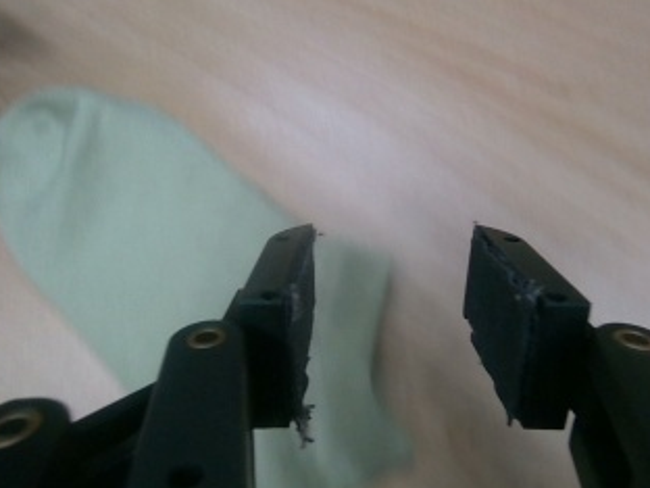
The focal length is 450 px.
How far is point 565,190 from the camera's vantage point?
6.30 inches

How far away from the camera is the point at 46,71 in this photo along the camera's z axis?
204mm

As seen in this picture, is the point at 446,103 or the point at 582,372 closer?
the point at 582,372

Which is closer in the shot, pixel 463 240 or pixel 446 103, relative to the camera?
pixel 463 240

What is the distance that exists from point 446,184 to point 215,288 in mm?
91

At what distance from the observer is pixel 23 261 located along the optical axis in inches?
6.68

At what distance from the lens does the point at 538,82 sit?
178 mm

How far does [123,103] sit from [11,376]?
0.366ft

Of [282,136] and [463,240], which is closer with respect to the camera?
[463,240]

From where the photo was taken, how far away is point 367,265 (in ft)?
0.514

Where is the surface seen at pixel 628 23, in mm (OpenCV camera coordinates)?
(129, -93, 185)

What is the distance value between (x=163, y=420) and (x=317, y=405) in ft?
0.294

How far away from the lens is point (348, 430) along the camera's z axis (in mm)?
136

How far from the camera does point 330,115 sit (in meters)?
0.180

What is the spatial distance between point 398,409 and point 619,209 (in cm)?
10.5

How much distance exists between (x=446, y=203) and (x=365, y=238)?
0.032 m

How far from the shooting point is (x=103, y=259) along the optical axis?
0.165 metres

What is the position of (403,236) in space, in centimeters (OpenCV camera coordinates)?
(2.8, -0.3, 15.9)

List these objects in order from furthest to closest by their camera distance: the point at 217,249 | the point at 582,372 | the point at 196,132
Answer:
the point at 196,132, the point at 217,249, the point at 582,372

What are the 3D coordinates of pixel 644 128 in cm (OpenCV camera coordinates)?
(12.3, -4.4, 16.7)

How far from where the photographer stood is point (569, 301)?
0.070m

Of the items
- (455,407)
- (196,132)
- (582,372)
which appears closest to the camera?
(582,372)

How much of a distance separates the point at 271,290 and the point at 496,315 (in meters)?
0.043
